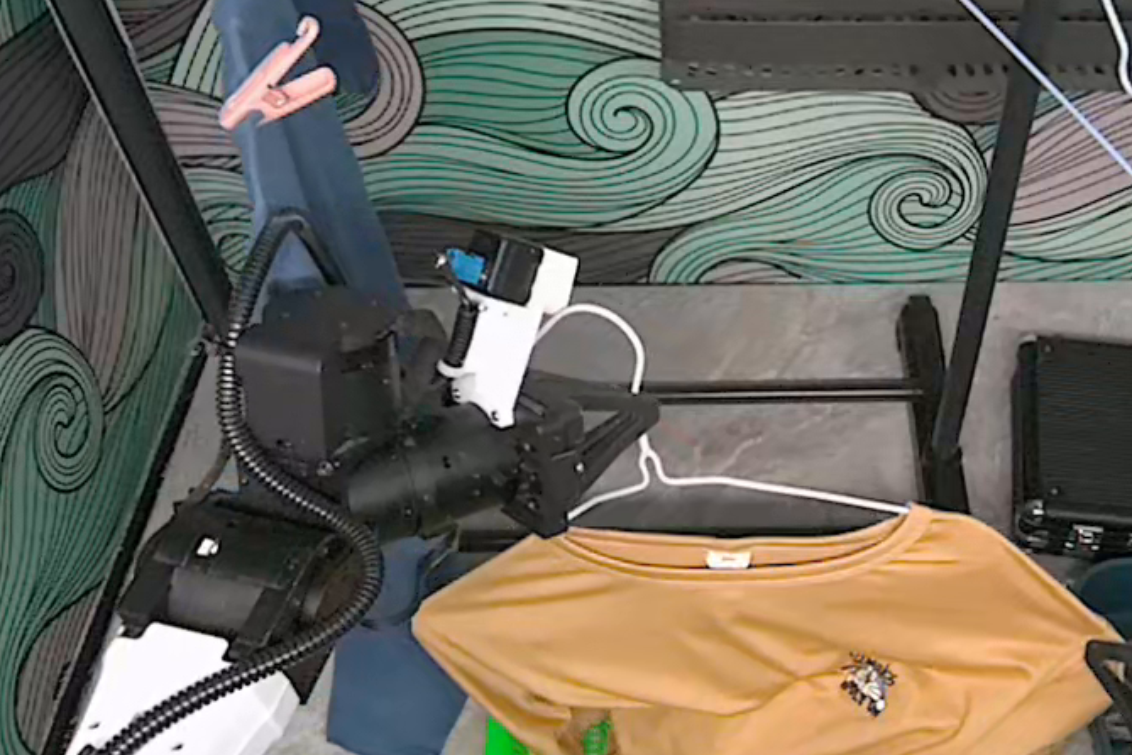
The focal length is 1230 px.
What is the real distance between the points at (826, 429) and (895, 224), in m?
0.240
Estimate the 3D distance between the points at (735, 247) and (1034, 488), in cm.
40.2
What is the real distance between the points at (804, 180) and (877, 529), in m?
0.534
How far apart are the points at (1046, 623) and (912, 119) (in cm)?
54.8
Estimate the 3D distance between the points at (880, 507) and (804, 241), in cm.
55.1
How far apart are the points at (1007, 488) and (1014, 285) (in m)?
0.263
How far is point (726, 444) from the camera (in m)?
1.114
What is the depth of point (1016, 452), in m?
1.101
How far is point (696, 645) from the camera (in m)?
0.780
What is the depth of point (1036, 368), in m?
1.095
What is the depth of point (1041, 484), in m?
1.007
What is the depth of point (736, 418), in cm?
113.4
